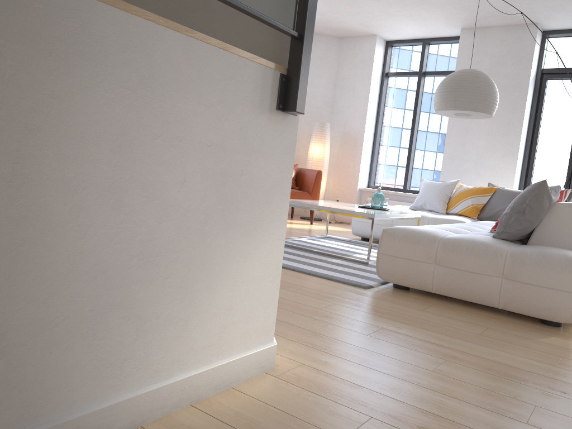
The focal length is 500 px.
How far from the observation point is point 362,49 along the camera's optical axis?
7901 mm

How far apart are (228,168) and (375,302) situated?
5.85 feet

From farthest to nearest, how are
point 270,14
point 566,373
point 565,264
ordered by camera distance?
point 565,264
point 566,373
point 270,14

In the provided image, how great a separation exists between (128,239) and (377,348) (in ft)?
4.36

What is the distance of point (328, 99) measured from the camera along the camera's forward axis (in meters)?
8.20

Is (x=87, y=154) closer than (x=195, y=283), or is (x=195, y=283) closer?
(x=87, y=154)

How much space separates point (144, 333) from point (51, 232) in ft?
1.29

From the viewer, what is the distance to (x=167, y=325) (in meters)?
1.37

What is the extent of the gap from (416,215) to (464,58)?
320cm

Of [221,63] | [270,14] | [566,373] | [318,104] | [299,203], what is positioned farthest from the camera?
[318,104]

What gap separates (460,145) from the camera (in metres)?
7.01

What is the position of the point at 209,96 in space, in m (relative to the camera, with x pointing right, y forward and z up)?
(-0.21, 1.37, 0.33)

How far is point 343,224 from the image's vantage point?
7.72m

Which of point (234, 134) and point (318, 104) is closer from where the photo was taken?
point (234, 134)

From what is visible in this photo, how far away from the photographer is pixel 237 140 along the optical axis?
1.49 m

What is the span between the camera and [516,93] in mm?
6582

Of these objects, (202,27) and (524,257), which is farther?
(524,257)

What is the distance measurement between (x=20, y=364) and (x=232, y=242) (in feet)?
2.20

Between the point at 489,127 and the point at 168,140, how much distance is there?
6398 millimetres

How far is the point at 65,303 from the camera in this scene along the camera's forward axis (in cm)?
111

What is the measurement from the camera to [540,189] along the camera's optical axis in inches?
123

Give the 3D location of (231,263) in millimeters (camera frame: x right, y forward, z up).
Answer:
(-170, 1546, -153)

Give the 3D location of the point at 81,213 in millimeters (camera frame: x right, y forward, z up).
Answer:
(-457, 1105, 3)
